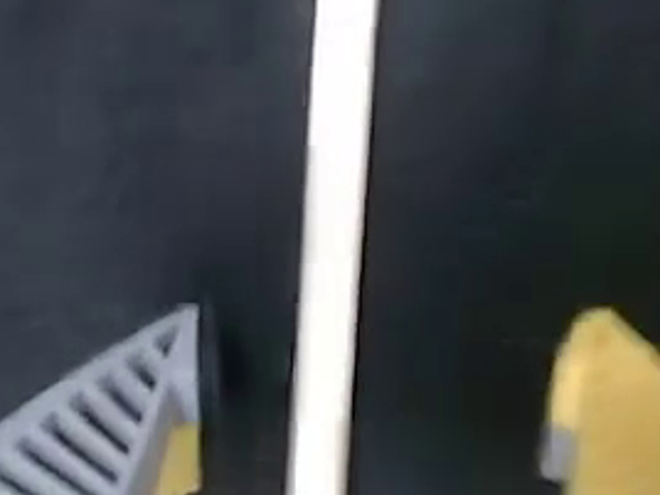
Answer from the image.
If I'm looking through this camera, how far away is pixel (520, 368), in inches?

about 4.5 in

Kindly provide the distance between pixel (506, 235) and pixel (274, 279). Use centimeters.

about 2.3 cm

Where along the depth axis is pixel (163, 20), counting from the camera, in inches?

about 4.1 in

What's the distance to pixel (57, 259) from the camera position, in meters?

about 0.112 m

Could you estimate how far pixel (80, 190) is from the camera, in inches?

about 4.3 in

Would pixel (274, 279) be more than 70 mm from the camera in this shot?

yes

